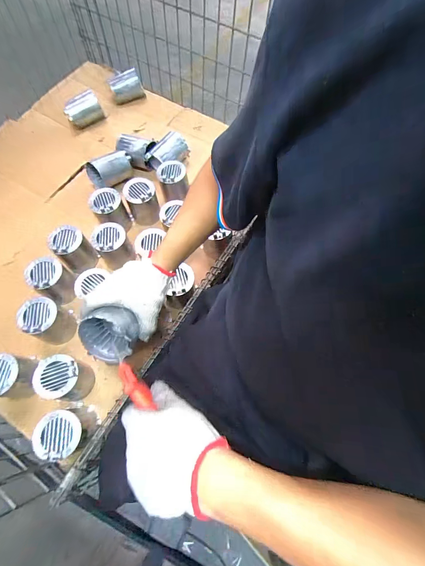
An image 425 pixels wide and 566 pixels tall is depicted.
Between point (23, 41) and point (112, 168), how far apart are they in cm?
66.7

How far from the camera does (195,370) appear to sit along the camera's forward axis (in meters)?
0.474

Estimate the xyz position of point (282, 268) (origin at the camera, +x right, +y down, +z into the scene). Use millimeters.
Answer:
(65, -14, 263)

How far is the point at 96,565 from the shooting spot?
1.969 ft

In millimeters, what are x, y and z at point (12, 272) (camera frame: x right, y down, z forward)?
(-560, -28, 788)

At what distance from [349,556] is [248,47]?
1094 millimetres

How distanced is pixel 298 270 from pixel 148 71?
121.4 centimetres

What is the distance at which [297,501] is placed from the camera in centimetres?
25.5

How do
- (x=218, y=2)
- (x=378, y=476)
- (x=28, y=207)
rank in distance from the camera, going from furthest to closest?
(x=28, y=207), (x=218, y=2), (x=378, y=476)

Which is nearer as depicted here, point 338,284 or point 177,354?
point 338,284

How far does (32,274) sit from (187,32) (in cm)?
86.2

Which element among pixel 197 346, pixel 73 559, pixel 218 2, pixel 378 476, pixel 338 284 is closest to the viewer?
pixel 338 284

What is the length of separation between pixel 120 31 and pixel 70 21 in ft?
0.718

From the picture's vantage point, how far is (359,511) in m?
0.245

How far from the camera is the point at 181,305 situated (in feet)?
2.414

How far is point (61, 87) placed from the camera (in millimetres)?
1073

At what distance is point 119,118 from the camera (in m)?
1.047

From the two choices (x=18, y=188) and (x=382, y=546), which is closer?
(x=382, y=546)

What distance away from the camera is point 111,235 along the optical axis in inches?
28.32

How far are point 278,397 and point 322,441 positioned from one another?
0.062 metres

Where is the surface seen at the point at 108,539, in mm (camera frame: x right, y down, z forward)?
(-257, 638, 701)

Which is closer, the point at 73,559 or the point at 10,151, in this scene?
the point at 73,559

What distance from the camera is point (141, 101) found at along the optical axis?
1.087 meters
